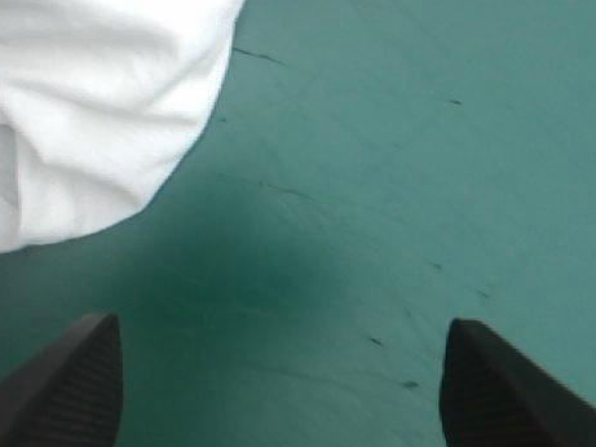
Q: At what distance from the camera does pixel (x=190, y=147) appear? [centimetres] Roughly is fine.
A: I'd say 21 centimetres.
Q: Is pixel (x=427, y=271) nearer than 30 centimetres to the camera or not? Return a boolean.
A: true
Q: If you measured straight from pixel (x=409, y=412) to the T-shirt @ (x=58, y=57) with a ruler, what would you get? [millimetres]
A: About 163 millimetres, straight-line.
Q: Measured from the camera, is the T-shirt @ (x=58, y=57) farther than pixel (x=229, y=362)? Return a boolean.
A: false
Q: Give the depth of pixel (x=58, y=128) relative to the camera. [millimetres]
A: I'd estimate 182 millimetres.
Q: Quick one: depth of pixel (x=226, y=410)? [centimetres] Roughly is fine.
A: Roughly 22 centimetres from the viewpoint.
